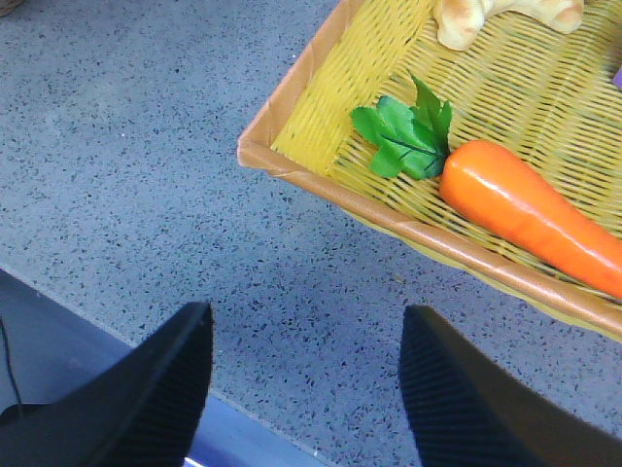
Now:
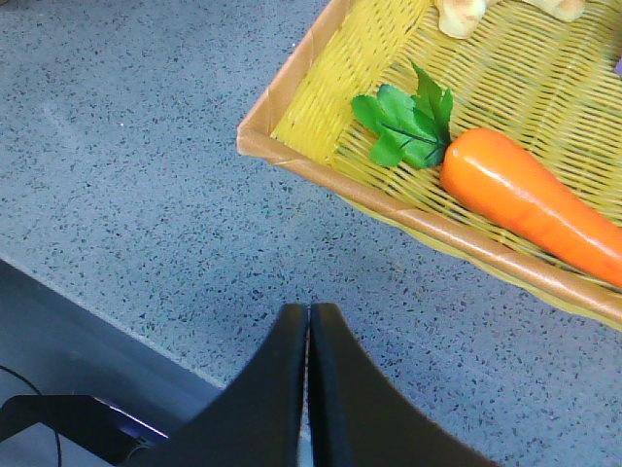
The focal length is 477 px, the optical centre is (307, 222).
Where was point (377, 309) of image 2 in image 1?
[377, 320]
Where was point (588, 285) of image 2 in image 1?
[587, 297]
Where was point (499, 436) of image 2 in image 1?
hidden
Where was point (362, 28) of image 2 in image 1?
[362, 41]
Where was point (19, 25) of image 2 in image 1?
[22, 36]
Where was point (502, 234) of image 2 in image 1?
[502, 245]
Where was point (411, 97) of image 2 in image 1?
[410, 109]
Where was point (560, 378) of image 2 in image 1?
[560, 390]
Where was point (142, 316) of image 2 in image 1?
[142, 327]
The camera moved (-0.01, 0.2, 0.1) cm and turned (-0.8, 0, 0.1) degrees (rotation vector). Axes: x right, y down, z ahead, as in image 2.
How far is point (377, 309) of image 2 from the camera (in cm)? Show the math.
In image 1: (377, 320)
Lens distortion: small
Corrected for the turn = (377, 320) rotated by (0.8, 0, -0.1) degrees = (377, 313)
Disparity in y = 313 − 309 = 4 px, too small to triangulate
Depth by eye ≈ 26.1 cm
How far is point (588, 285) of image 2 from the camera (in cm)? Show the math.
In image 1: (587, 297)
Lens distortion: small
Corrected for the turn = (587, 297) rotated by (0.8, 0, -0.1) degrees = (587, 290)
Disparity in y = 290 − 285 = 5 px, too small to triangulate
Depth by eye ≈ 19.2 cm
